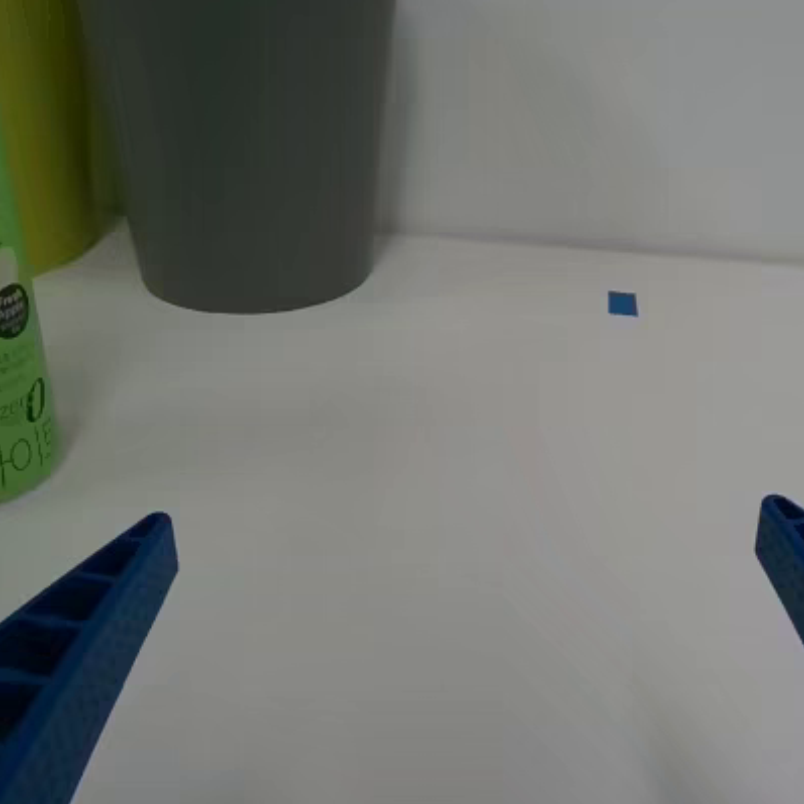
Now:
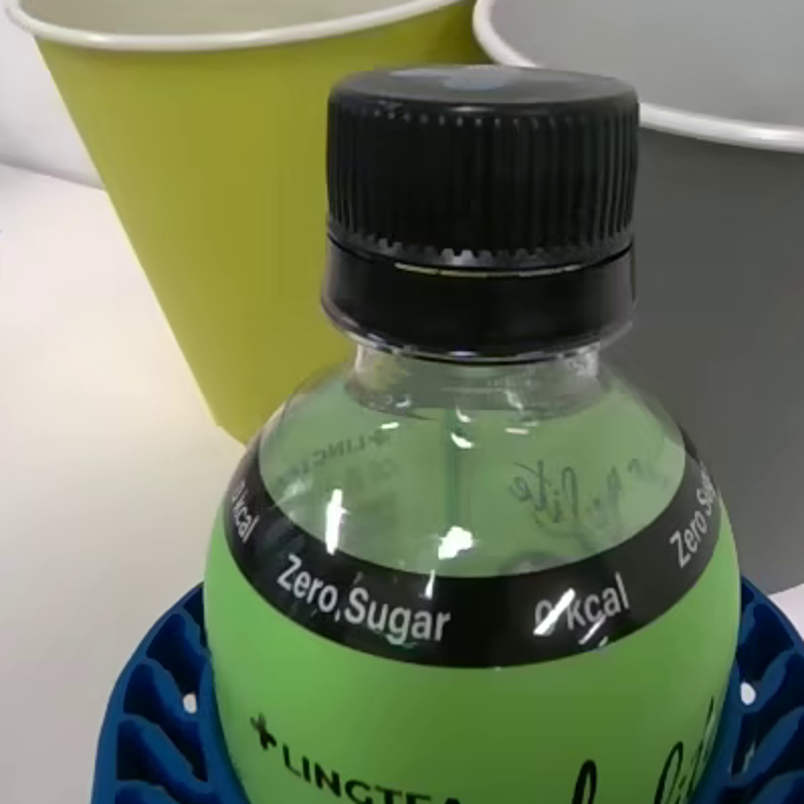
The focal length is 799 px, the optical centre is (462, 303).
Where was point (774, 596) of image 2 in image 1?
[299, 311]
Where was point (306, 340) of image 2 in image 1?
out of view
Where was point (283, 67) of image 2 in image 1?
out of view
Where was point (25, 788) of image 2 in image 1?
out of view
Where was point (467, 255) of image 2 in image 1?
out of view
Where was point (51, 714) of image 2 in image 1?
out of view
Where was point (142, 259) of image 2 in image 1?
out of view
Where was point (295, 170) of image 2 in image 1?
out of view
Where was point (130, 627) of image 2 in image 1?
out of view
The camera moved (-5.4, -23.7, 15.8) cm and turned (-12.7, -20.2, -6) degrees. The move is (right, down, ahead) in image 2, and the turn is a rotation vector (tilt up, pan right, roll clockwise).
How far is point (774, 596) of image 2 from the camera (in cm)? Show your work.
Same point in image 1: (299, 311)
Lens distortion: small
With the camera's turn undone = (299, 311) rotated by (12.7, 20.2, 6) degrees = (594, 128)
Disparity in y = 128 - 596 = -468 px
Pixels from centre = 128 - 303 = -175 px
Depth = (focal length × move down - pixels from centre × move ahead) / disparity = (799 × (-23.7) - (-175) × 15.8) / (-468) = (-18936.3 - (-2765)) / (-468) = -16171.3 / (-468) = 34.6 cm
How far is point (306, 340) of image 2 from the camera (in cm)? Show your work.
Same point in image 1: out of view, so can't triangulate
Depth ≈ 34.9 cm
